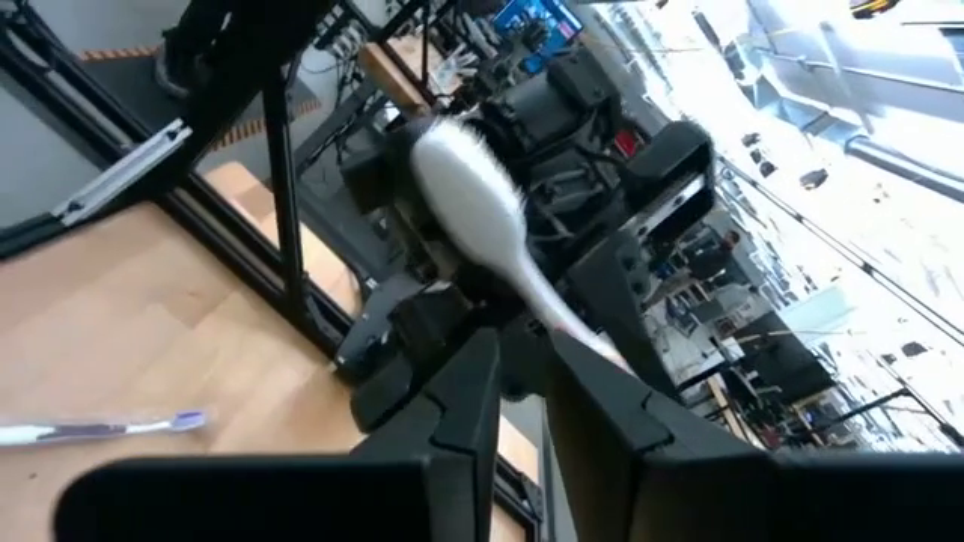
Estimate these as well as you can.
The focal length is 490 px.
Prompt: Which way should you move, and how far in each direction, so you point directly at the toothbrush located at <32, 434>?
Response: The move is 34.0 centimetres to the left and 18.5 centimetres down.

Prompt: Please estimate how far the toothbrush located at <32, 434> lies ahead of the gripper tips along its pointing axis.
Response: I'd say 19.5 centimetres.

